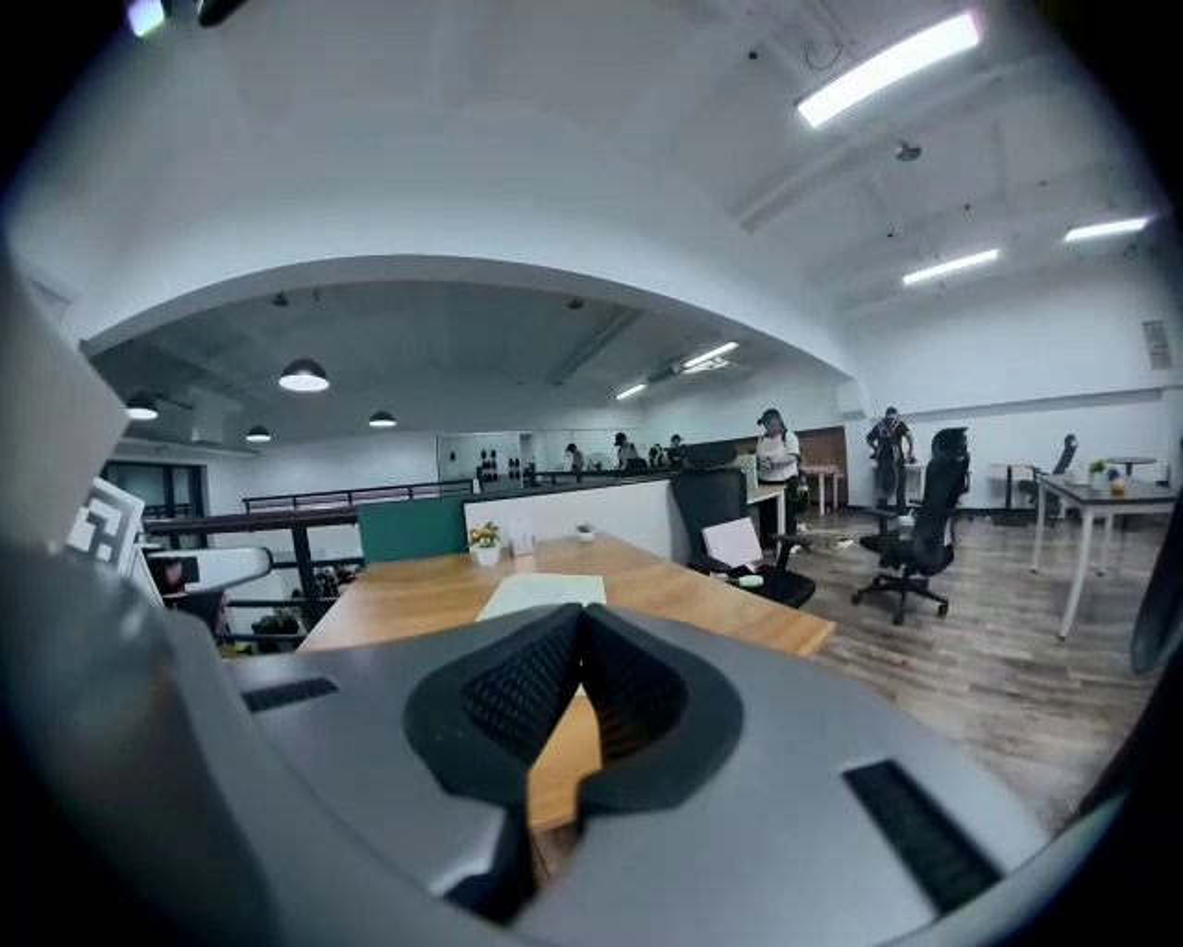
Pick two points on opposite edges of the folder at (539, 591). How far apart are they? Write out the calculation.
Actual size ≈ 24.7 cm
Endpoints: (491, 598), (603, 582)
Size in the image = √((603 - 491)² + (598 - 582)²) = 113 px
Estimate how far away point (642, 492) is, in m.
1.421
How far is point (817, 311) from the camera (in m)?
2.836
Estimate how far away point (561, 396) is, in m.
6.458
